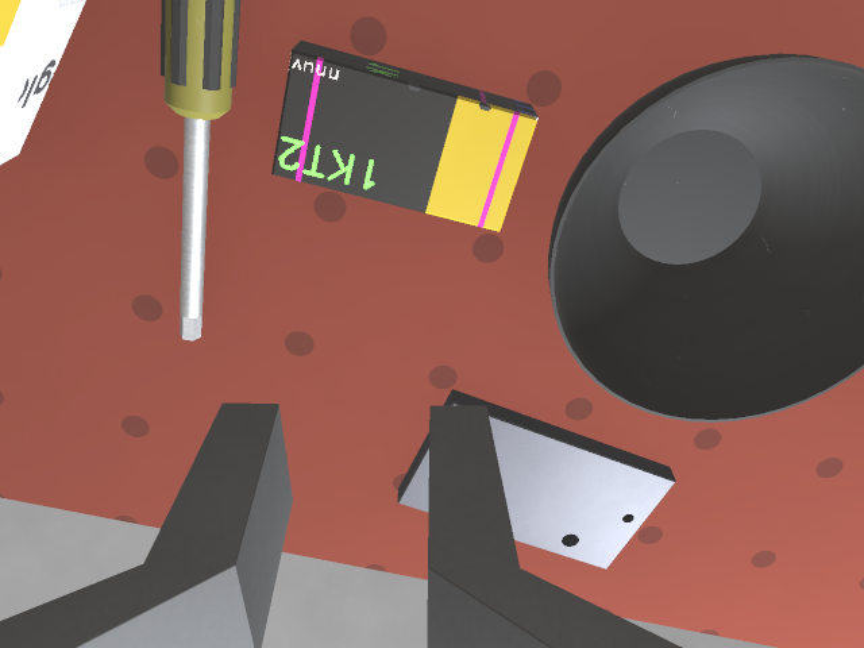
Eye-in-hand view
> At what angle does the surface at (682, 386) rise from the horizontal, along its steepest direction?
74 deg.
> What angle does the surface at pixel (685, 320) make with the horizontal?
49 deg.
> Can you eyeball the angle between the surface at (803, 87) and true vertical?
31 deg.
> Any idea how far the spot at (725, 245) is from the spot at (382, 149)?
13cm.
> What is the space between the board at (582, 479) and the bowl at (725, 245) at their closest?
6cm.
